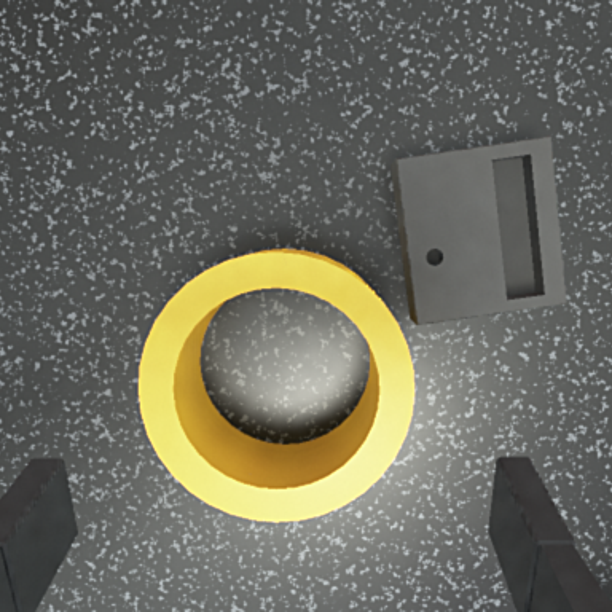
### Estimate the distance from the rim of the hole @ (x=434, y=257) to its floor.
About 0.8 cm

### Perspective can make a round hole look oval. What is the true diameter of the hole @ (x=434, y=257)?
About 0.7 cm

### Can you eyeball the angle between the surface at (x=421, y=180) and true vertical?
About 90°

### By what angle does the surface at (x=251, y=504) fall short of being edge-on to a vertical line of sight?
About 90°

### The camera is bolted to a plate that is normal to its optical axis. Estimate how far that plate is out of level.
About 7°

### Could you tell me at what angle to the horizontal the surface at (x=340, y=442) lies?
About 90°

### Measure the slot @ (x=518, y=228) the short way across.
About 1.6 cm

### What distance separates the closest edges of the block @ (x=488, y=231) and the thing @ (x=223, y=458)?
About 0.8 cm

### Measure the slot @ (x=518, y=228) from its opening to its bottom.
About 1.1 cm

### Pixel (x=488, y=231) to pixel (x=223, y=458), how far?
About 13.8 cm

